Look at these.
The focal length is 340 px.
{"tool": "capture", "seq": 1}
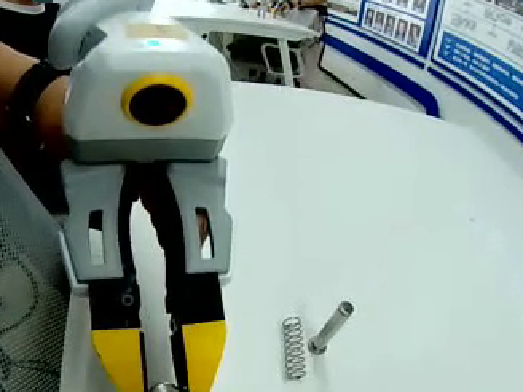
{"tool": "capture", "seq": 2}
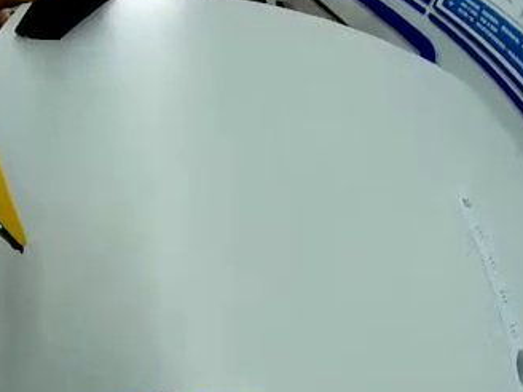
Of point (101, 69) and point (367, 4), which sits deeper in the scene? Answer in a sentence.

That's point (367, 4).

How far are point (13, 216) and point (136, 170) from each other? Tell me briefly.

Looks like 13.1cm.

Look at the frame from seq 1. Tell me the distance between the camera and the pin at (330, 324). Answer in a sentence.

It's roughly 23.6cm from the lens.

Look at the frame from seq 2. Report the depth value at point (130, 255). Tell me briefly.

Somewhere near 19.3cm.

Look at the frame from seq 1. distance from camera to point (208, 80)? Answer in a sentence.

It's roughly 13.1cm from the lens.

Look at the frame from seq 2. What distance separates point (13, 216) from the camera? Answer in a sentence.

That's 10.8cm.

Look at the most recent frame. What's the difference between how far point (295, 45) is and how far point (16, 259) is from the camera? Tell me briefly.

32.4cm.

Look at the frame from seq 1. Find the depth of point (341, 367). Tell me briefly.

Close to 25.1cm.

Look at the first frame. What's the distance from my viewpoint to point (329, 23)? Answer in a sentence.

It's 386.4cm away.

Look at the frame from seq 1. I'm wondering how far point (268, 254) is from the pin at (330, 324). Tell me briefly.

11.6cm or so.

